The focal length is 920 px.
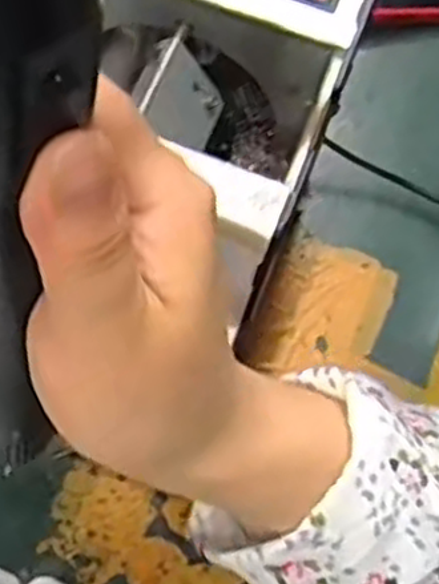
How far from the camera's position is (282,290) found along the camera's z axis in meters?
0.450

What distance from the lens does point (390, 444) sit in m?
0.285

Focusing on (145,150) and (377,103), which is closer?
(145,150)

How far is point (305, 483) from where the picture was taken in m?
0.274

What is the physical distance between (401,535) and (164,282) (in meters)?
0.131

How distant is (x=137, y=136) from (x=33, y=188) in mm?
40

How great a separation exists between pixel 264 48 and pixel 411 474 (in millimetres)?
159

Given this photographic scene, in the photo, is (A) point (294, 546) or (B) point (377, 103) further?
(B) point (377, 103)

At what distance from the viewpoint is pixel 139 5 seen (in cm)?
33.9

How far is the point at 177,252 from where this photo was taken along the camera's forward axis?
0.214m

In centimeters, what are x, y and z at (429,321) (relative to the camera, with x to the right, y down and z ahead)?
(9.8, 1.3, 45.5)

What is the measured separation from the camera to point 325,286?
45.3 cm

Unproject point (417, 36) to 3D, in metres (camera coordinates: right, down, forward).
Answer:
(0.109, -0.142, 0.517)

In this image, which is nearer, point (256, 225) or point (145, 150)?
point (145, 150)

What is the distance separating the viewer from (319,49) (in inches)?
13.00

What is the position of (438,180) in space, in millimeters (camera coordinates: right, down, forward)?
(111, -58, 483)

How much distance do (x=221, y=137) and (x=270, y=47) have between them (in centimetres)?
4.2

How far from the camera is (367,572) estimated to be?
0.970 feet

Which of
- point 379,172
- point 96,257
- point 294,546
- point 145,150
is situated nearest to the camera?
point 96,257

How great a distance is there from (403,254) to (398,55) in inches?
4.70

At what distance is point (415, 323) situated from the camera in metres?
0.454

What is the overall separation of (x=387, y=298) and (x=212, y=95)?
153mm

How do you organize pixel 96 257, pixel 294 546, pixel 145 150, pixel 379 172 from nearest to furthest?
pixel 96 257, pixel 145 150, pixel 294 546, pixel 379 172
